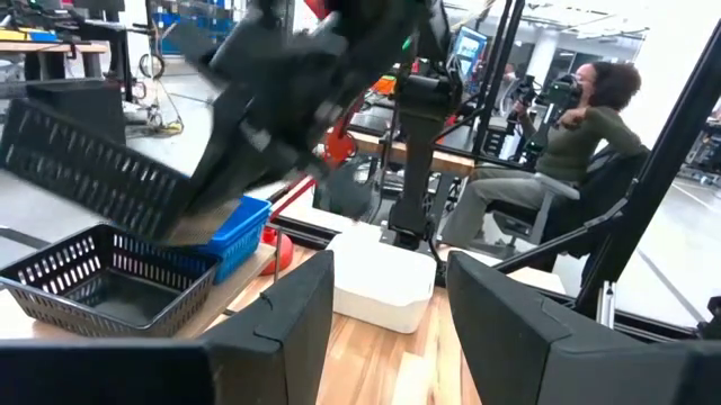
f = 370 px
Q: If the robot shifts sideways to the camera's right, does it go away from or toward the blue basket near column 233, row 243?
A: away from
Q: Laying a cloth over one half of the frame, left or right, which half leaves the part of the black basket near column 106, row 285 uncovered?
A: right
